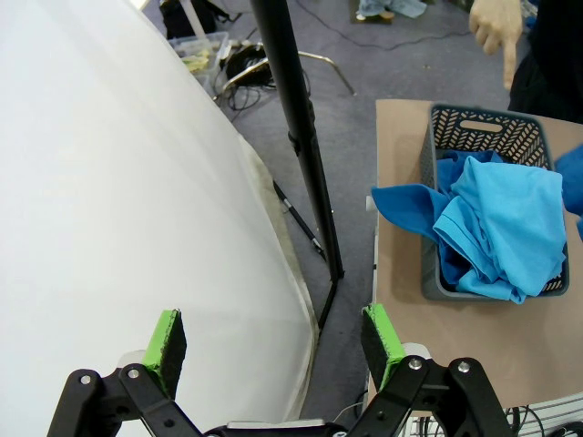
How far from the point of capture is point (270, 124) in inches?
68.37

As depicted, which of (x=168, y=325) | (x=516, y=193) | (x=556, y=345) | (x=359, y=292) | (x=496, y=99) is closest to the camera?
(x=168, y=325)

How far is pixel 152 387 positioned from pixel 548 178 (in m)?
0.441

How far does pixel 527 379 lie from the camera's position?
41.6 cm

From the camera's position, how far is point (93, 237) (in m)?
0.266

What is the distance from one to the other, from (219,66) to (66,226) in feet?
6.218

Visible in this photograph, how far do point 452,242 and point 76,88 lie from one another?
47.8cm

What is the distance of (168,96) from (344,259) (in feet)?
3.303

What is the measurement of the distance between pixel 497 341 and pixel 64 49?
0.752 meters

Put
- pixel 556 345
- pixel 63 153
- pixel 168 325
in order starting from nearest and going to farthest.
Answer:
pixel 168 325 → pixel 63 153 → pixel 556 345

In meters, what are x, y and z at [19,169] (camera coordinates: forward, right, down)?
(0.191, -0.209, -0.039)

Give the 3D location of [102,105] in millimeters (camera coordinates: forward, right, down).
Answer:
(346, -232, -143)

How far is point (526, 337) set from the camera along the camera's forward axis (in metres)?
0.442

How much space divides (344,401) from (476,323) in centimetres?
94.9

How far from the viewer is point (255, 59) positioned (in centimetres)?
185.9

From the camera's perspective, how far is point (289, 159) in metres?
1.641

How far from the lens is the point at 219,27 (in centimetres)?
213.0

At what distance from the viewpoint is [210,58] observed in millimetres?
1872

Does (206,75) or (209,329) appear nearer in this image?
(209,329)

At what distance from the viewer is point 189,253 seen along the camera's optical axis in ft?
1.556

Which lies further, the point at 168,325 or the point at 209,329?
the point at 209,329

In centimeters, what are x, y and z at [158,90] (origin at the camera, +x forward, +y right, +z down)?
(63.0, -28.2, -27.7)

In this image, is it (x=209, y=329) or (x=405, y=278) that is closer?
(x=209, y=329)
